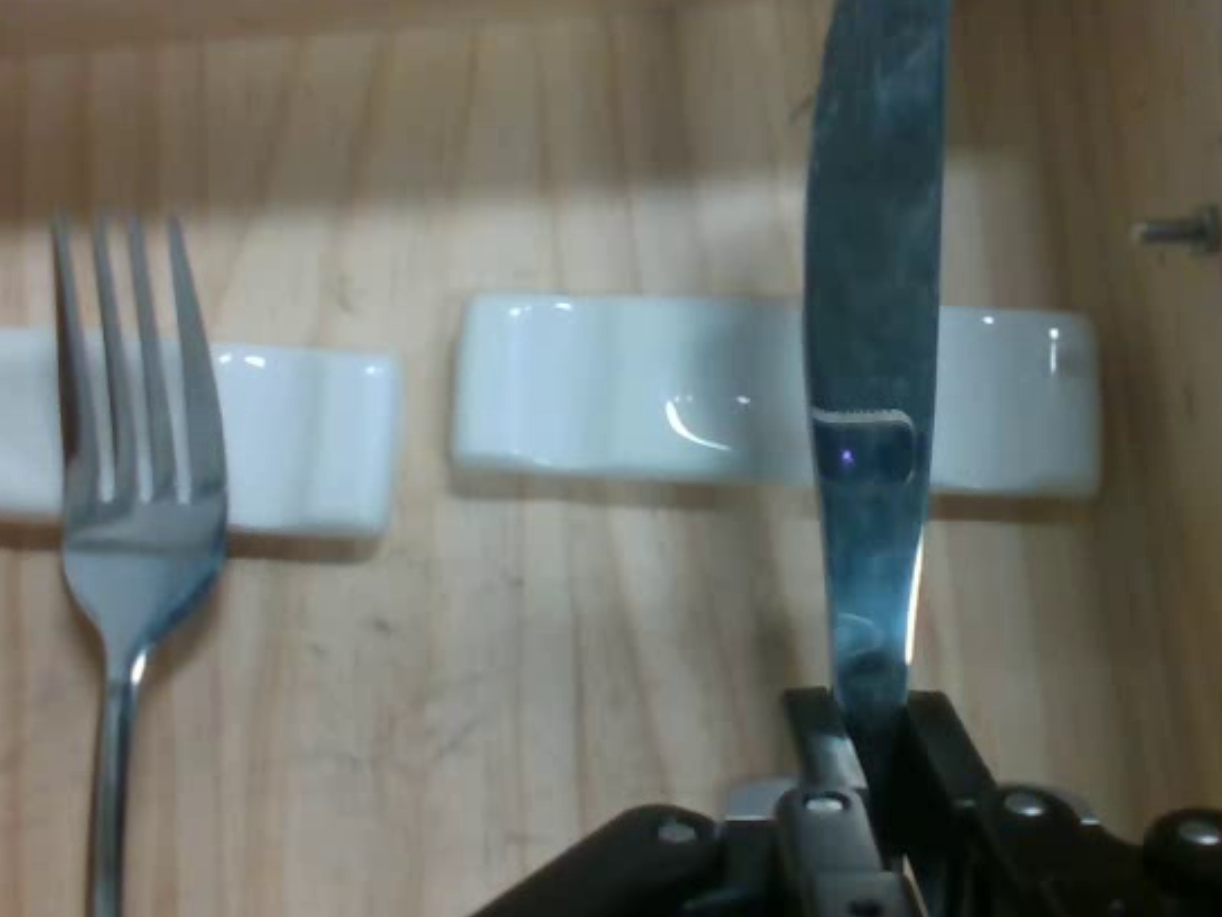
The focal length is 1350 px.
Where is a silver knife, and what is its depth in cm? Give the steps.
Location: (877, 320)
Edges: (808, 381), (936, 385)
Apparent size = sqrt((936 - 808)^2 + (385 - 381)^2) = 128 px
True size ≈ 1.6 cm
Depth = focal length * true size / apparent size = 1350 * 1.6 / 128 = 16.9 cm
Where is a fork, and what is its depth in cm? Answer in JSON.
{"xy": [135, 511], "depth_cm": 23.4}
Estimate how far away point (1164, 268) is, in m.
0.23
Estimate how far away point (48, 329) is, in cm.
25.4
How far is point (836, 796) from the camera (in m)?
0.14
